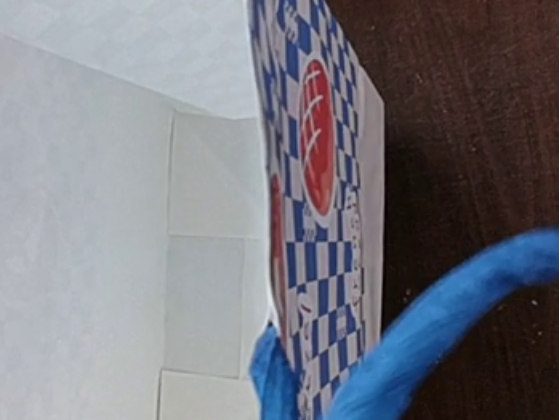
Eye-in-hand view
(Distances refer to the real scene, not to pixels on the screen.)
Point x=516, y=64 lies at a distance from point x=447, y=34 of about 59 millimetres.
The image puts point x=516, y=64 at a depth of 379 millimetres.
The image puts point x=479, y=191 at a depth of 367 millimetres.
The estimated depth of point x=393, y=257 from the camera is 369 millimetres.
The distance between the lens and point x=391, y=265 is 368 millimetres.
